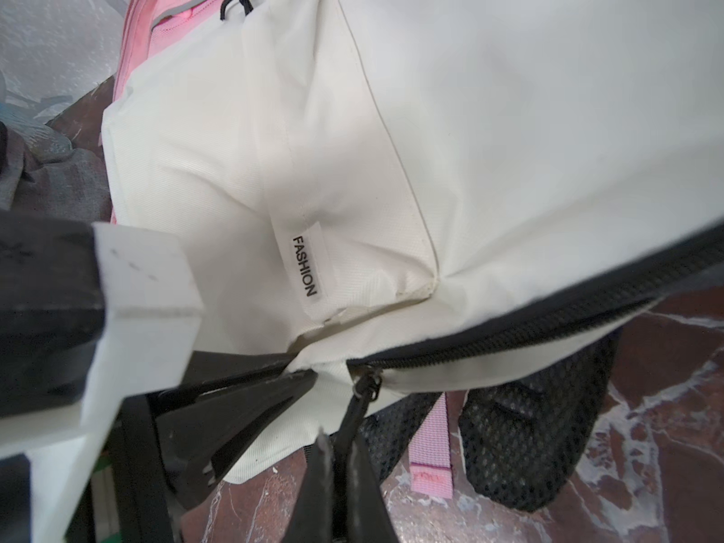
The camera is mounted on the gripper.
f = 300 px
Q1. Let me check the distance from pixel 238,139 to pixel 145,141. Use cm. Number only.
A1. 9.1

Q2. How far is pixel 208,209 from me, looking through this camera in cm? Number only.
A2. 20.3

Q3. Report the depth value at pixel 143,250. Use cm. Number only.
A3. 6.2

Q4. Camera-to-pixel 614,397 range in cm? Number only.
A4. 17.7

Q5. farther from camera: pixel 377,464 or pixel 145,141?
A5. pixel 145,141

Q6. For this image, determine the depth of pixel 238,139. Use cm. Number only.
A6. 20.1

